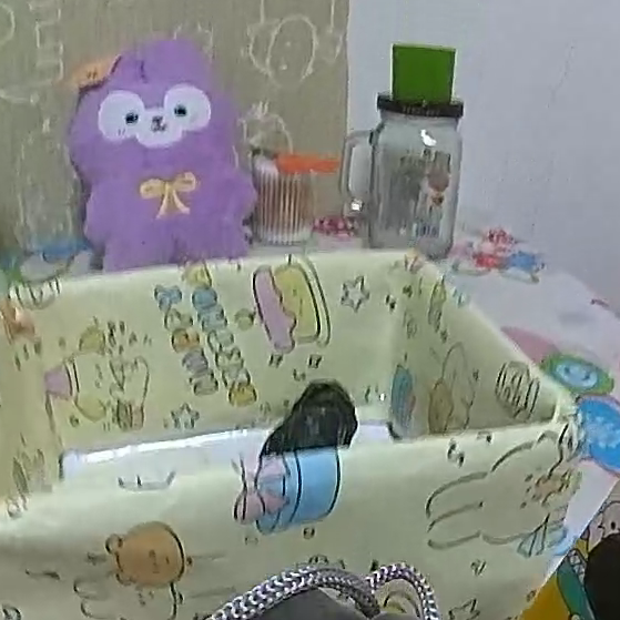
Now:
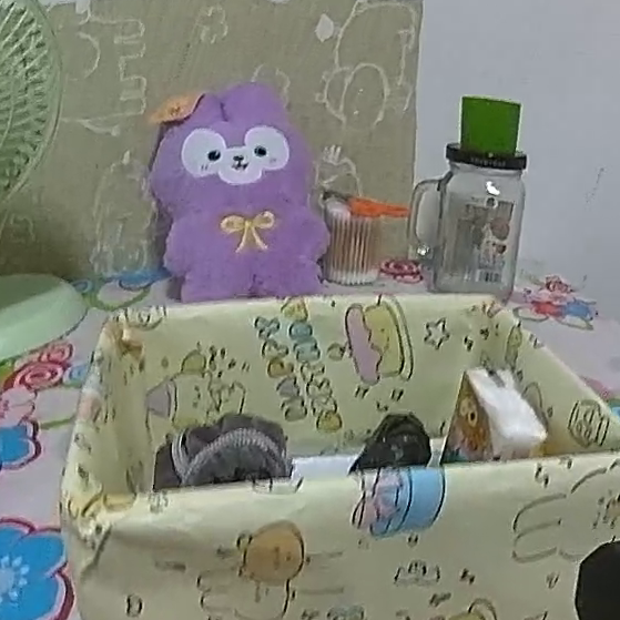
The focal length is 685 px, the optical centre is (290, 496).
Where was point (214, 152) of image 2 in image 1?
[131, 115]
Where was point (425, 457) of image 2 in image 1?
[346, 429]
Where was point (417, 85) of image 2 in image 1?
[348, 34]
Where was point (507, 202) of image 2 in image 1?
[443, 152]
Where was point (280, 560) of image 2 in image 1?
[158, 563]
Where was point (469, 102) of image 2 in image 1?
[400, 50]
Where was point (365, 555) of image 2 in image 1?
[255, 552]
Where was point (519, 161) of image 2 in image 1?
[455, 109]
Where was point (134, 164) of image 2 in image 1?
[54, 132]
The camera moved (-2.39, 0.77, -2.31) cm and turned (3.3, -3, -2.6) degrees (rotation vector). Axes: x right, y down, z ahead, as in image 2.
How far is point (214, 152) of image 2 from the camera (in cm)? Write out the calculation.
In image 1: (131, 115)
Lens distortion: too large to triangulate
Depth by eye ~ 52.0 cm
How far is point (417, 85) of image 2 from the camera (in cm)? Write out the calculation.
In image 1: (348, 34)
Lens distortion: too large to triangulate
Depth by eye ~ 58.2 cm
